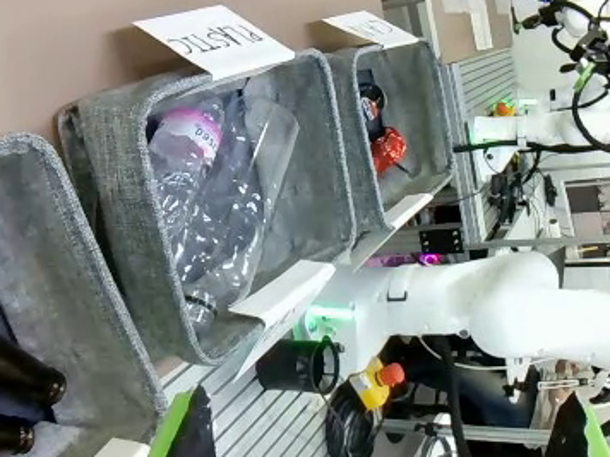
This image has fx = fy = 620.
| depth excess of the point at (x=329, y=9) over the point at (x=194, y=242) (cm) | 25.9 |
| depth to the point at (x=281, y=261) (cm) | 69.0 |
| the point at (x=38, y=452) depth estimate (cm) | 39.4 |
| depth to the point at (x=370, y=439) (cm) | 115.9 |
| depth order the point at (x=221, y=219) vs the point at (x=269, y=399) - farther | point at (x=269, y=399) |
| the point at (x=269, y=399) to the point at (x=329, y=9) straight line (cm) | 59.0 |
